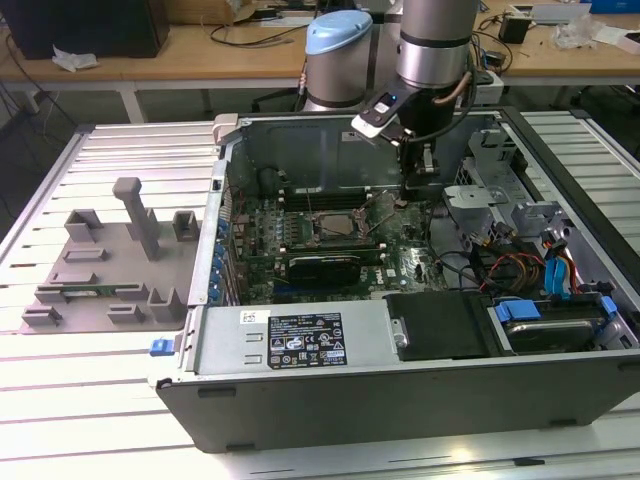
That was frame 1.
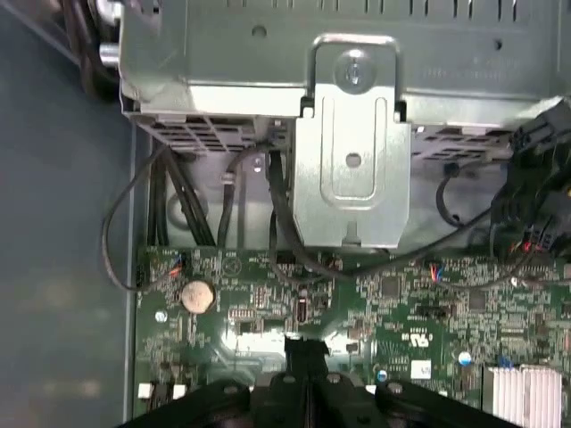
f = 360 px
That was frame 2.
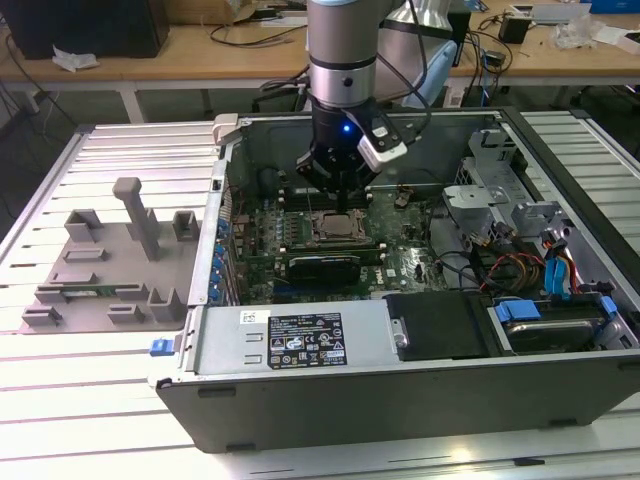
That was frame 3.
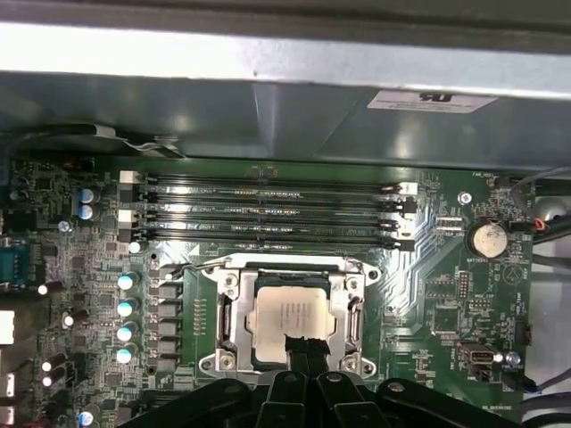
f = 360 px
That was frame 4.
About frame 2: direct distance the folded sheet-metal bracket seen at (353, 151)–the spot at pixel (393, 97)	28 millimetres
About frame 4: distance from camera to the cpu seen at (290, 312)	197 millimetres
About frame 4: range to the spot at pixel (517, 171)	193 millimetres
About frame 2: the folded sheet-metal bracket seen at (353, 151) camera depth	147 millimetres
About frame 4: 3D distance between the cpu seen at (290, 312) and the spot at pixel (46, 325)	139 millimetres
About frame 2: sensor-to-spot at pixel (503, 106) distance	151 millimetres
